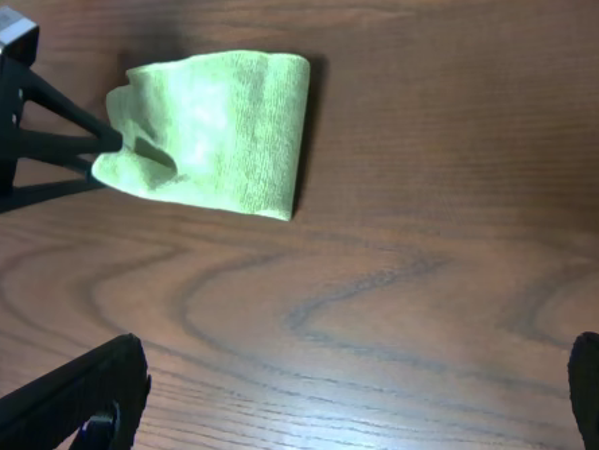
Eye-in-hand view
sideways move to the cloth at (209, 109) (meters; positive means right) ... -0.099
the cloth at (209, 109) depth along approach from the gripper tips (meters) ... 0.230
wrist frame vert delta from the tool axis to the cloth at (209, 109) (meters; use signs: + is up) ... 0.008
